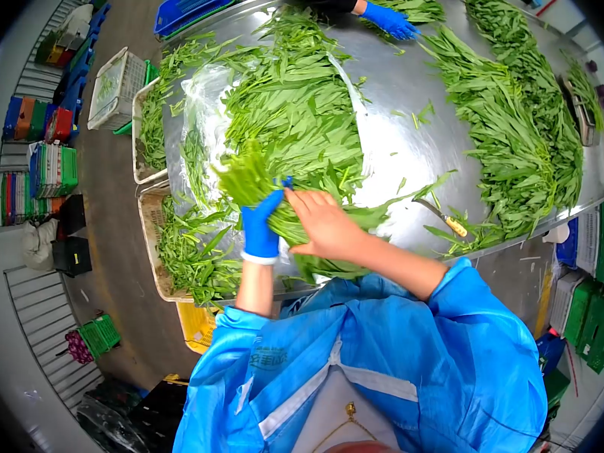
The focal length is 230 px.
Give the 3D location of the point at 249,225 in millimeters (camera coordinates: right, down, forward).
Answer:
(-85, -1, 373)

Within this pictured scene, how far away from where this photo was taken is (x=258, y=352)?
0.262 m

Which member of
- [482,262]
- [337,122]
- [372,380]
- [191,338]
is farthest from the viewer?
[191,338]

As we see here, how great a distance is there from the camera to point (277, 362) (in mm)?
247

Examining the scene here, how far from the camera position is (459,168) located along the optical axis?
1.816ft

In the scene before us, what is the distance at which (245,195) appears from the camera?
337 mm

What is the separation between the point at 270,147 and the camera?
58.9cm

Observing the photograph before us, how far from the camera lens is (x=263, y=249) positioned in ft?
1.227

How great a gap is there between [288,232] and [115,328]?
8.301ft

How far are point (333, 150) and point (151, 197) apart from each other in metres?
0.949

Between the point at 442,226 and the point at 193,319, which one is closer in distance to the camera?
the point at 442,226

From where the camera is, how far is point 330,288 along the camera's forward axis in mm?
455

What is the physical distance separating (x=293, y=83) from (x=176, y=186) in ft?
1.647

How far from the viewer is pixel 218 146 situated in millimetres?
664

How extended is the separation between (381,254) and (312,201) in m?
0.144

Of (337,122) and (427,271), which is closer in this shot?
(427,271)

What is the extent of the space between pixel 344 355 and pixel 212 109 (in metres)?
0.742

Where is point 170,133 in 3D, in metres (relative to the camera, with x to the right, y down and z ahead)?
(-0.458, -0.326, 0.673)

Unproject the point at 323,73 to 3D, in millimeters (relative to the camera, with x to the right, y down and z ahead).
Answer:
(61, -437, 555)

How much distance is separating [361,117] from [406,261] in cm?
41.5

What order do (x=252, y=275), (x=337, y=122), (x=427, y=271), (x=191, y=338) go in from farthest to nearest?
1. (x=191, y=338)
2. (x=337, y=122)
3. (x=252, y=275)
4. (x=427, y=271)

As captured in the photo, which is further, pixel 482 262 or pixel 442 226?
pixel 482 262

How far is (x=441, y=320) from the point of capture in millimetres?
259
